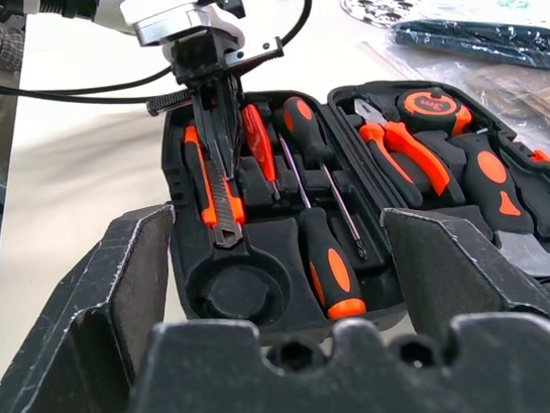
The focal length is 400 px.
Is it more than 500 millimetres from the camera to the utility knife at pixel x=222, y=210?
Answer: No
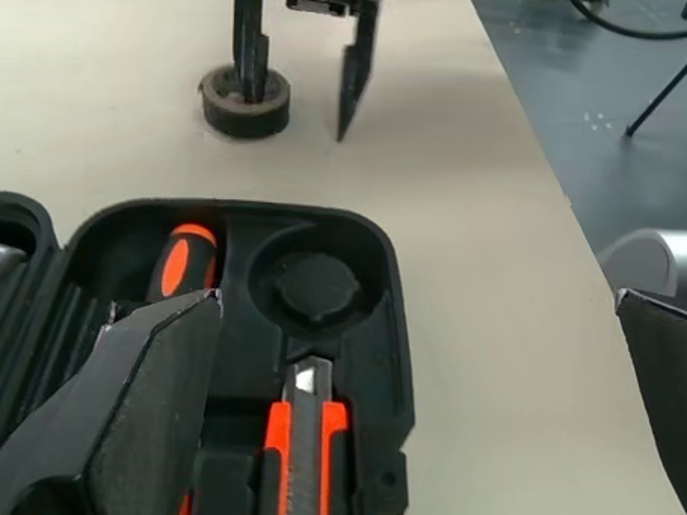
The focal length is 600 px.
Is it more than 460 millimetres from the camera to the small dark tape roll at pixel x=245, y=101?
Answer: No
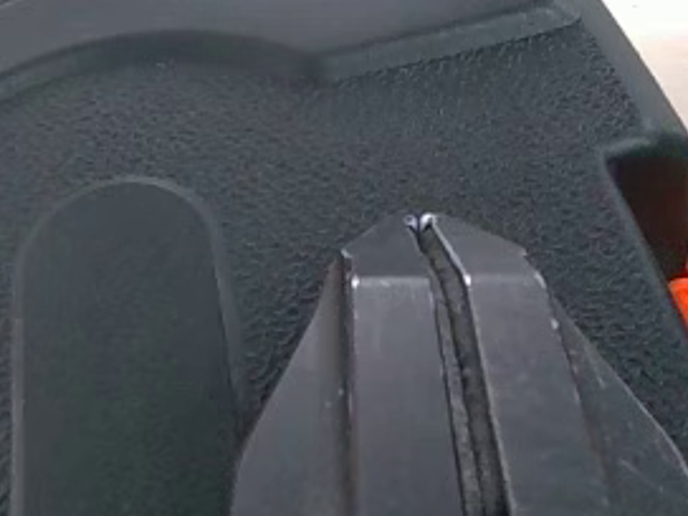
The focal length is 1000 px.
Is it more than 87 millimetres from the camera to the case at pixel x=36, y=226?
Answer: Yes
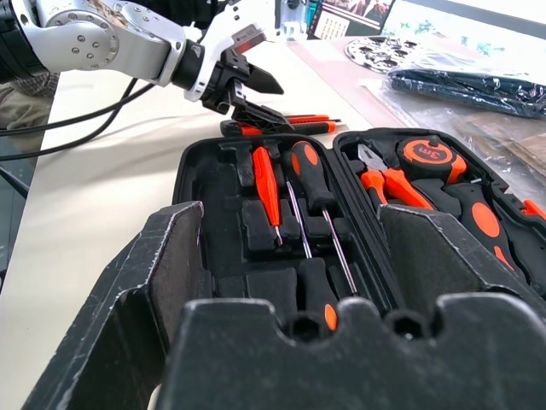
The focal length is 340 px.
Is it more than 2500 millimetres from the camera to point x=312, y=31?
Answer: No
